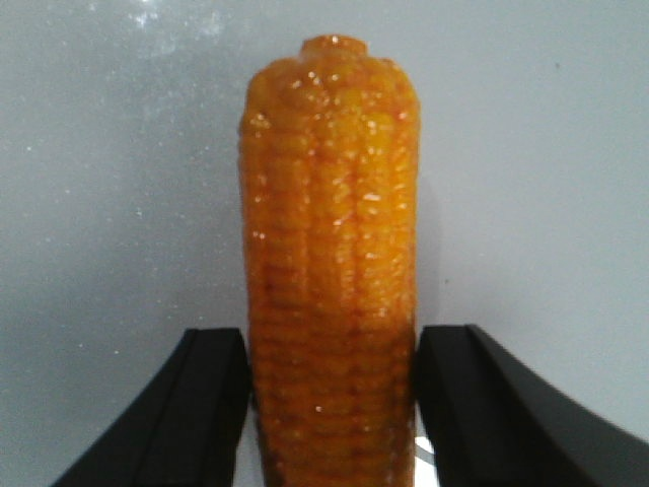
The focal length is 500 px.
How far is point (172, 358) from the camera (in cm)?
9.8
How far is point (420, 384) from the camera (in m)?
0.11
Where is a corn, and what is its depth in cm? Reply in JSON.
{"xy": [330, 127], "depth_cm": 9.9}
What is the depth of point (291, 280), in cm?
10.1
